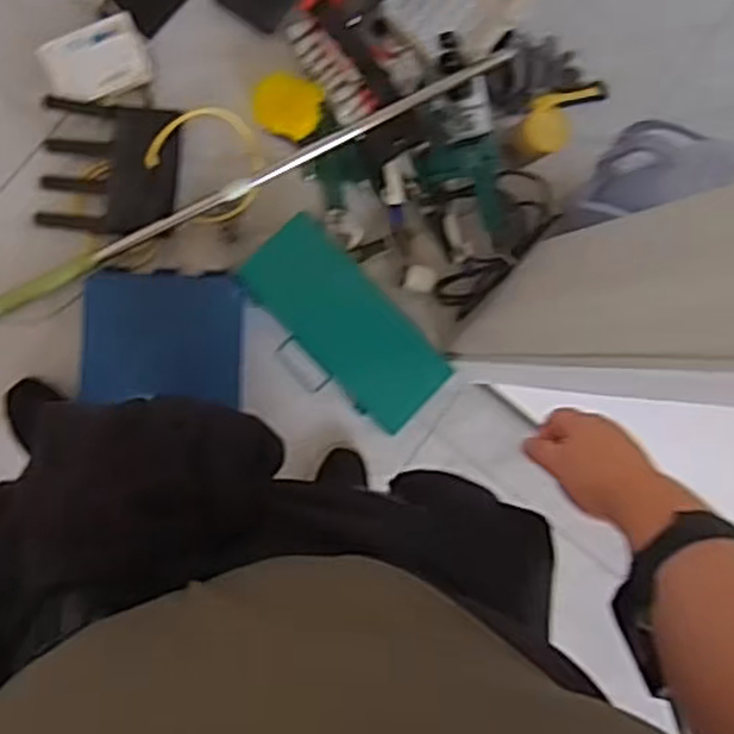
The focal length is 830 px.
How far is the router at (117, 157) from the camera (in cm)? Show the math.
Opposite edges: (38, 180), (179, 179)
True size ≈ 22.2 cm
Size in the image = √((179 - 38)² + (180 - 179)²) = 141 px
Depth = focal length × true size / size in the image = 830 × 22.2 / 141 = 130.7 cm
